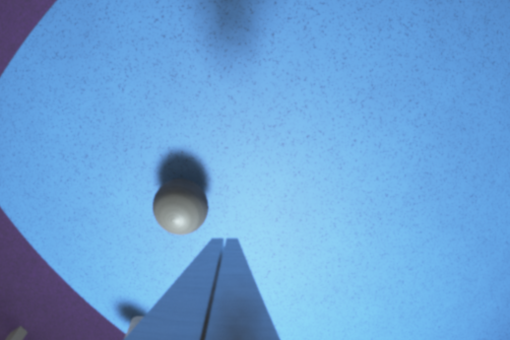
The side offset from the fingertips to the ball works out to 3.5 centimetres to the left.
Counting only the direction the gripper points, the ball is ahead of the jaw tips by 7.2 centimetres.
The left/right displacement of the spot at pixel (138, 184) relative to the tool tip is 7.8 centimetres to the left.
